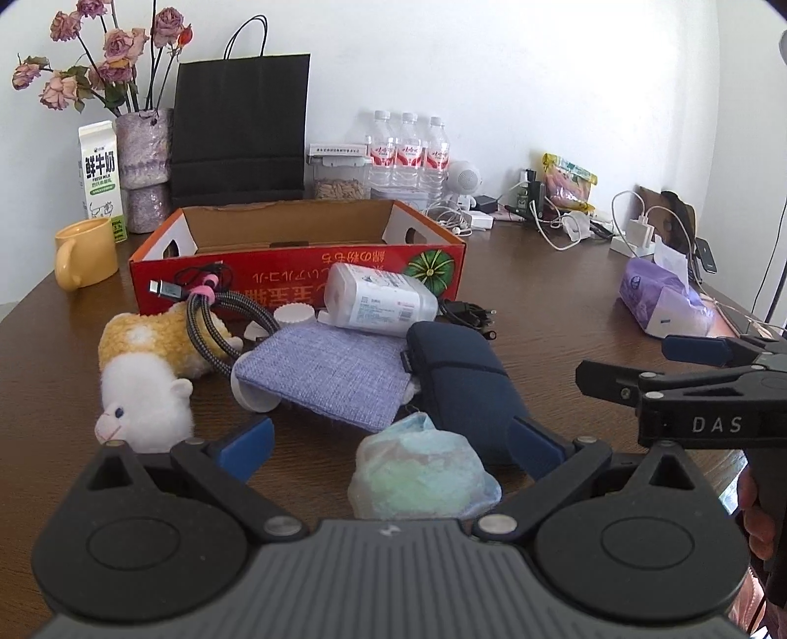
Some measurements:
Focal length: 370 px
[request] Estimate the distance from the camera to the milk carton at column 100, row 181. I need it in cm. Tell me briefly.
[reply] I'd say 45.1 centimeters.
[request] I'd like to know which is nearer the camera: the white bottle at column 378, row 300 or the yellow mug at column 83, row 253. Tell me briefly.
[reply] Going with the white bottle.
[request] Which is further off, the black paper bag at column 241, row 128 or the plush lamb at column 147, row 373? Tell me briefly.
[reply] Looks like the black paper bag.
